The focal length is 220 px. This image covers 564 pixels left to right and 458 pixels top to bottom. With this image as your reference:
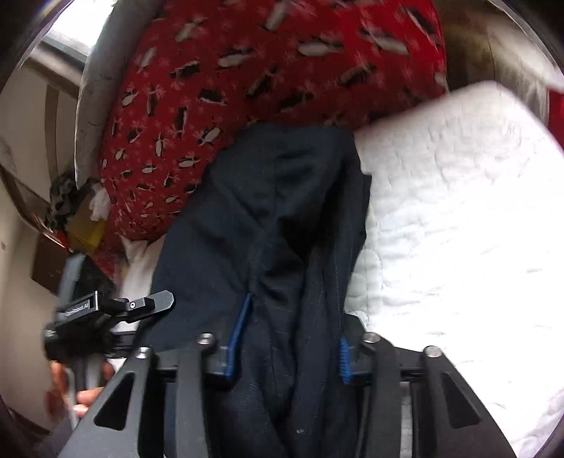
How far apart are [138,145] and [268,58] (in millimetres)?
298

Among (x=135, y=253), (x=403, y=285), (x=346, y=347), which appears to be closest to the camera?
(x=346, y=347)

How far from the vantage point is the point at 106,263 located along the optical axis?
79.7cm

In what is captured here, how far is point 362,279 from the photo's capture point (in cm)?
12.6

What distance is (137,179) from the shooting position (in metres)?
0.408

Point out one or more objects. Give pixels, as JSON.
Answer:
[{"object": "garment", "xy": [279, 226]}]

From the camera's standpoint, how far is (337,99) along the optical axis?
227mm

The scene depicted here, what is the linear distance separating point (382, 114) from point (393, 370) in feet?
0.929

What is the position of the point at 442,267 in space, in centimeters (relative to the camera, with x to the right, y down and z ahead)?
(8.5, 1.6, 9.4)

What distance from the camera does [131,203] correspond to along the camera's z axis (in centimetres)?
48.9

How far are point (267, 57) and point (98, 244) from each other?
1.133 metres

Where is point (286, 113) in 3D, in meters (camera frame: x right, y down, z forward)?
(0.002, -0.166, 0.257)

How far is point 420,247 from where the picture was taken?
10.8 centimetres

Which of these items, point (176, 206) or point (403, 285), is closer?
point (403, 285)

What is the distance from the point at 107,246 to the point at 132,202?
0.572 meters

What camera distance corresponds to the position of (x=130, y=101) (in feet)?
0.789

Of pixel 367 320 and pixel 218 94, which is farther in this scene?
pixel 218 94

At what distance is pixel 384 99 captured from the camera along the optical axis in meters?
0.211
